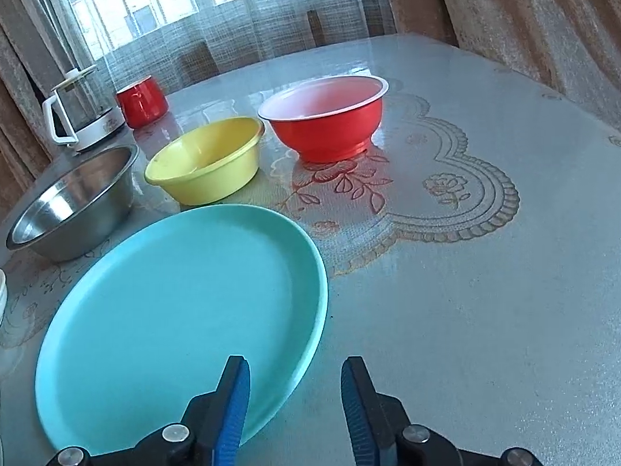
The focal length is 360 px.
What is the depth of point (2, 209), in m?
1.253
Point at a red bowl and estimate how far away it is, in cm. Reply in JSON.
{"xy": [329, 119], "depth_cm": 24.6}
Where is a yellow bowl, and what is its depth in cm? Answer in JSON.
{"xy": [207, 174], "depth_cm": 26.0}
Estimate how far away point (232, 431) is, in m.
0.087
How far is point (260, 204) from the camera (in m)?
0.276
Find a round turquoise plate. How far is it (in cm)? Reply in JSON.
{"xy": [204, 286], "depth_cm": 21.9}
